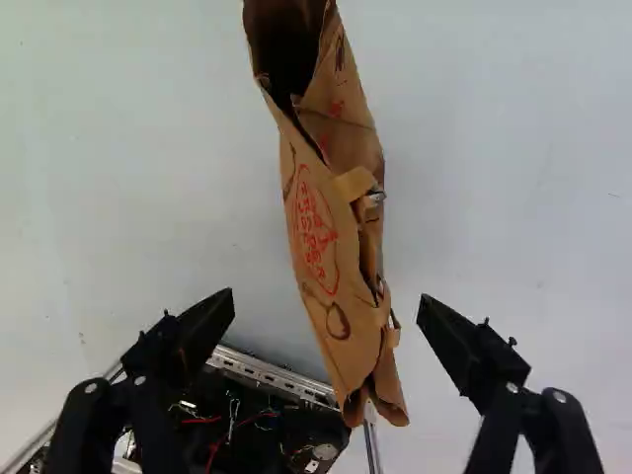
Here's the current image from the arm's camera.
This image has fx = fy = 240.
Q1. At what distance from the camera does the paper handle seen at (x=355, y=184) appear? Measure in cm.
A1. 16.5 cm

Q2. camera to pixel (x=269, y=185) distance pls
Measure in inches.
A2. 19.7 in

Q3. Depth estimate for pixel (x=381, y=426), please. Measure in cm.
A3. 68.7 cm

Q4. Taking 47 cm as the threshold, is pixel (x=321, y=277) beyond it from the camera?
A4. No

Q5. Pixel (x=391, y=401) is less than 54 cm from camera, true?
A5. Yes

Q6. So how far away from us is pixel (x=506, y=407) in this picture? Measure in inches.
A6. 3.8 in

